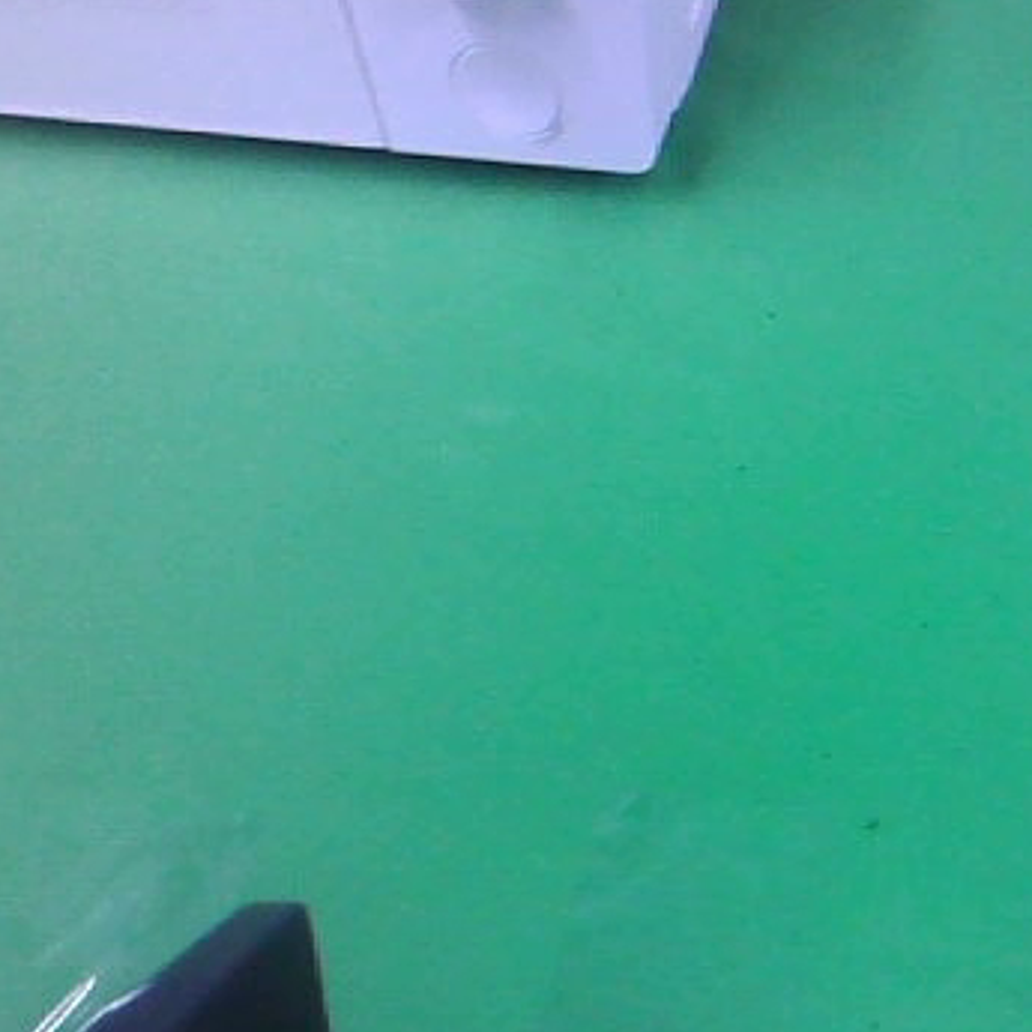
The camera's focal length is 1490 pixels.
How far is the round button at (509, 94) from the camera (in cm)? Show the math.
Actual size ≈ 3.3 cm
Edges: (454, 78), (557, 108)
Apparent size = √((557 − 454)² + (108 − 78)²) = 107 px
Depth = focal length × actual size / apparent size = 1490 × 3.3 / 107 = 46.0 cm
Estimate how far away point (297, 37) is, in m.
0.465
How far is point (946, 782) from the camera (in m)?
0.389
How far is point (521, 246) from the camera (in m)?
0.485
